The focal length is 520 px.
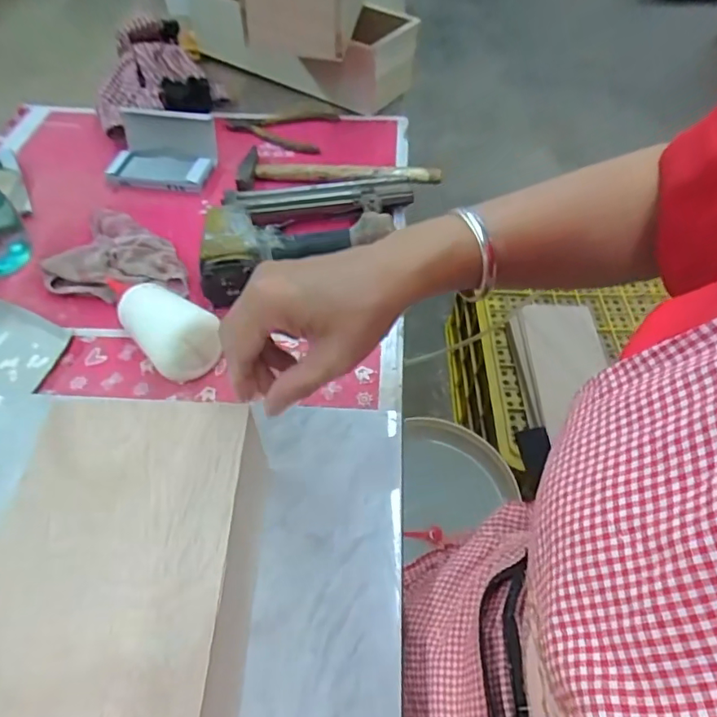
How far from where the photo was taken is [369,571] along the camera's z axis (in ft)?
1.184

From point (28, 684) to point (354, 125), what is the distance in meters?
0.709

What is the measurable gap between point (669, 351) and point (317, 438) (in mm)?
277

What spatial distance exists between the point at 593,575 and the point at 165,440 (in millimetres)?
239

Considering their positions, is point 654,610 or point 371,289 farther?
point 371,289

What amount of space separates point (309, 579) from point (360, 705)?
0.079 meters

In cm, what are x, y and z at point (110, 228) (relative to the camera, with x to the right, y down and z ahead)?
(-27.2, -14.2, 57.4)

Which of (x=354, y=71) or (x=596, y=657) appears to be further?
(x=354, y=71)

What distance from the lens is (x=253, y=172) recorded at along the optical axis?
643mm

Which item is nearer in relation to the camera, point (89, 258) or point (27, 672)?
point (27, 672)

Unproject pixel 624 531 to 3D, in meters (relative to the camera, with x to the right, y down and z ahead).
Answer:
(0.089, 0.058, 0.175)

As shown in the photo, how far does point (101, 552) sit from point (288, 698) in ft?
0.466

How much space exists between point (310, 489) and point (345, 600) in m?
0.083

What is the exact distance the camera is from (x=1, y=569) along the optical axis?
10.66 inches

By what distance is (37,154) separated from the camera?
2.299 ft

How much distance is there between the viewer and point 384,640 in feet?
1.105

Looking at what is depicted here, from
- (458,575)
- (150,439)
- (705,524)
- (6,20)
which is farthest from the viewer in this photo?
(6,20)

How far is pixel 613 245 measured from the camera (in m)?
0.338

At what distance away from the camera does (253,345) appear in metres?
0.309

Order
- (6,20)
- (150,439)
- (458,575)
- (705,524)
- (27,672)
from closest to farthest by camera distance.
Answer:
(705,524) < (27,672) < (150,439) < (458,575) < (6,20)

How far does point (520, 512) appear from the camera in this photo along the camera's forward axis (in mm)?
391

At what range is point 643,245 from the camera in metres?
0.338

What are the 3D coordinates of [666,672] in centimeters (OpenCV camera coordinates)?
(8.9, 9.1, 15.1)
